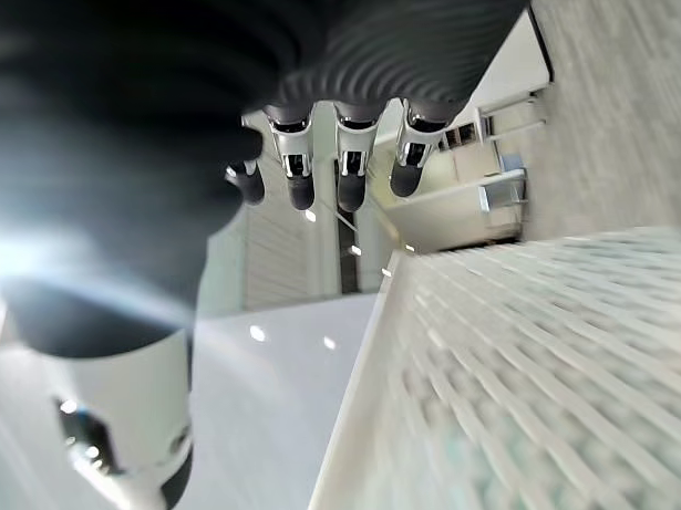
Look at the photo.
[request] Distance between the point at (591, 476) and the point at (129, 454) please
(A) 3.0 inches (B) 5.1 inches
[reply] B
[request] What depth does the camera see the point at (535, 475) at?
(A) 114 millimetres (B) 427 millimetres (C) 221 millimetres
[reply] A
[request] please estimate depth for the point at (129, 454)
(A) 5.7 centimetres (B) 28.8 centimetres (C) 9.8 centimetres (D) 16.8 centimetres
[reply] A
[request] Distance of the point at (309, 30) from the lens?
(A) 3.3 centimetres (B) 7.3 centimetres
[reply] B
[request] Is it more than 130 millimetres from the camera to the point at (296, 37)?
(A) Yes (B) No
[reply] B
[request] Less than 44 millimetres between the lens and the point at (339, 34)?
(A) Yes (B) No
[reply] B
